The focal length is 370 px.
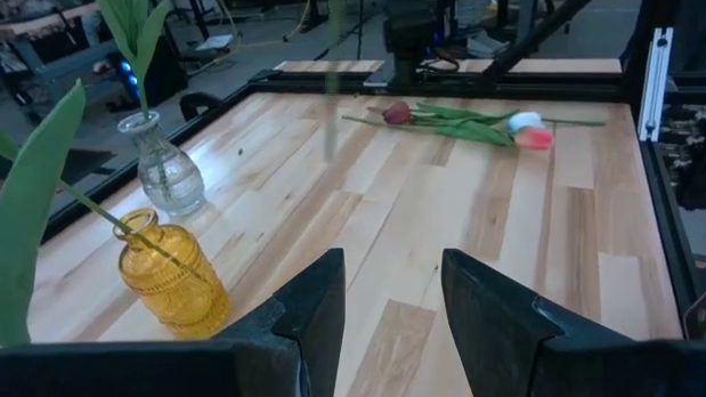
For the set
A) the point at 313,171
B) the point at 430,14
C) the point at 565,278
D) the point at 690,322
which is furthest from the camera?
the point at 430,14

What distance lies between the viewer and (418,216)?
43.5 centimetres

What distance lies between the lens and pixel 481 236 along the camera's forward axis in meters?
0.392

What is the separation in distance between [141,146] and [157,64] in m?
3.449

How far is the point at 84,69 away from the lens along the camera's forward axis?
3136 millimetres

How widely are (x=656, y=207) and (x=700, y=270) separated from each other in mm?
90

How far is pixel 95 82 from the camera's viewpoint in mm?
3297

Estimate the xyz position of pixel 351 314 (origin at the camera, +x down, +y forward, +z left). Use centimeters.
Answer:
(10.8, 34.4, 0.1)

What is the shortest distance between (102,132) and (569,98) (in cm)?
352.3

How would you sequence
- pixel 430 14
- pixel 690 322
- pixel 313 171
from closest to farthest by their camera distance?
1. pixel 690 322
2. pixel 313 171
3. pixel 430 14

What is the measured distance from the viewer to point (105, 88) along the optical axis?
3.344 meters

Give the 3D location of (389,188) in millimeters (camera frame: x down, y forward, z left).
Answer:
(-12, 484, -48)

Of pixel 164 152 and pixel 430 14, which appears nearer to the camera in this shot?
pixel 164 152

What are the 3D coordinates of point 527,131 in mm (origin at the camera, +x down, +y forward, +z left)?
(-90, 496, -237)

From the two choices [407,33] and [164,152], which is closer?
[164,152]

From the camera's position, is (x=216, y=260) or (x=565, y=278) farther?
(x=216, y=260)

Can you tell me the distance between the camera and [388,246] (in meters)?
0.404

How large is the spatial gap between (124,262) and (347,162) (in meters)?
0.323

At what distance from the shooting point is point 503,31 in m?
2.357

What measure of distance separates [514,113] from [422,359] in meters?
0.416

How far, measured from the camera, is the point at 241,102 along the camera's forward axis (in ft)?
2.672

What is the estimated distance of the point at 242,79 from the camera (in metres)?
3.431

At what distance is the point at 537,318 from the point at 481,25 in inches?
116.08
